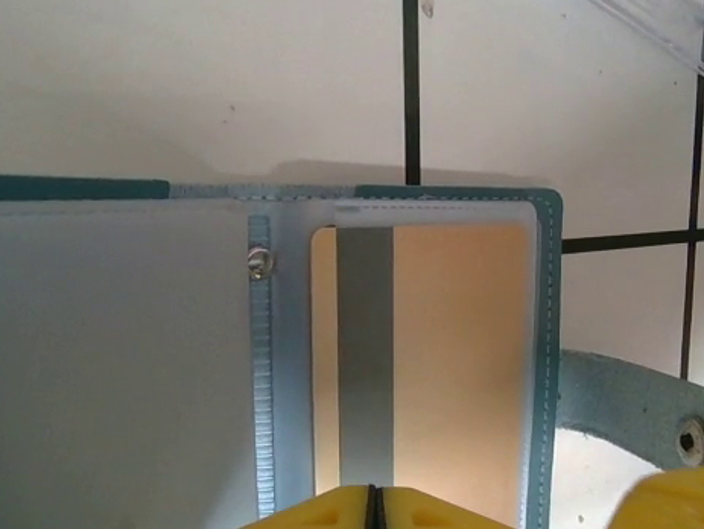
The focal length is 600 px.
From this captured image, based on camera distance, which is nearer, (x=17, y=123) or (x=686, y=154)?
(x=17, y=123)

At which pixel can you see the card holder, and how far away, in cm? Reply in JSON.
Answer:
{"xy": [67, 383], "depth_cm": 7.0}

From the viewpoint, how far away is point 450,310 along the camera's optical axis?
0.424 feet

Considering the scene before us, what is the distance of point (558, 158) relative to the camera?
15.4 cm

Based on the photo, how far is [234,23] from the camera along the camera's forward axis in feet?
0.380

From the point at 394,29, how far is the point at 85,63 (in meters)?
0.062

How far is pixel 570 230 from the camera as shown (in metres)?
0.158

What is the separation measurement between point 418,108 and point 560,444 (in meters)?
0.100

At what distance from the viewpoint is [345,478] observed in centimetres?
12.1

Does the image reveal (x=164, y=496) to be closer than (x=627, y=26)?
Yes

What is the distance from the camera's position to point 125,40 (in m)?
0.108

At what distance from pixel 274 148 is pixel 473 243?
0.047 meters

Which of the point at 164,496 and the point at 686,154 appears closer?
the point at 164,496

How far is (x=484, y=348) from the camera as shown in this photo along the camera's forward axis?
135mm

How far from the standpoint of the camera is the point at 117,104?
10.8cm

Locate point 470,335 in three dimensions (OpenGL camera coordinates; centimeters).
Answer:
(2.6, -1.6, -13.2)

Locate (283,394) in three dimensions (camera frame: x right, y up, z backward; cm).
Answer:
(-1.3, -2.5, -11.3)

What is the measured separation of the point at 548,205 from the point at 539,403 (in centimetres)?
4.9
